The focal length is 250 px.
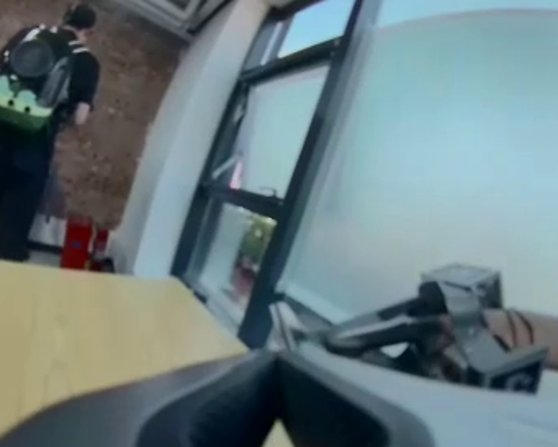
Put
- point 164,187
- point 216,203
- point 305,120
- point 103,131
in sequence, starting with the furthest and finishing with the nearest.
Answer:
point 103,131 > point 216,203 > point 164,187 > point 305,120

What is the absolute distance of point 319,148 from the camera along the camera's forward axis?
102.4cm

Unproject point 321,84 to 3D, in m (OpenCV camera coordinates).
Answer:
(0.241, -0.785, 1.281)

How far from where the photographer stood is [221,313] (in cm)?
138.9

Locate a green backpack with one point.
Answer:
(30,99)

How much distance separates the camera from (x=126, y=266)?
1808 mm

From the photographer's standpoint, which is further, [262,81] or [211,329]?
[262,81]

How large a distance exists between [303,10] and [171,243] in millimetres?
2096

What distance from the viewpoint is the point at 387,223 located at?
86.4cm

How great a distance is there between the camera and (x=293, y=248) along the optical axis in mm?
1056

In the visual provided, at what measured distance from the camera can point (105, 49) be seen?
196.5 centimetres

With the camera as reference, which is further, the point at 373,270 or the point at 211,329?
the point at 373,270

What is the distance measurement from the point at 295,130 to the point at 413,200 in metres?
0.82

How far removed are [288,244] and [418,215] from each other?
51.7cm

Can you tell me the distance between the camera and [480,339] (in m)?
0.15

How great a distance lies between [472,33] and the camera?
69.5 cm

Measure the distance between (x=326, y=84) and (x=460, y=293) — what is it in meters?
1.11

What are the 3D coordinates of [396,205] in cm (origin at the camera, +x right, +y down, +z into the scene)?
(42.8, -6.6, 85.0)
